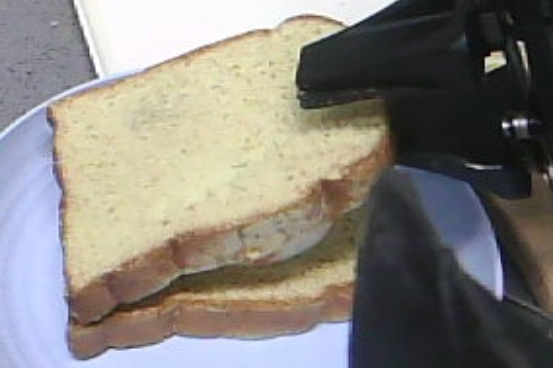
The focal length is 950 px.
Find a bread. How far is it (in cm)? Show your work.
Location: (193, 166)
Edges: (60, 214), (381, 105)
Span in the image = √((381 - 60)² + (214 - 105)²) = 339 px
Physical span ≈ 13.0 cm
Distance from the camera = focal length × physical span / span in the image = 950 × 13.0 / 339 = 36.4 cm
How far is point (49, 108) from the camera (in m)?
0.41
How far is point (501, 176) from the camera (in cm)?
34.1
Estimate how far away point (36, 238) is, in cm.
41.5
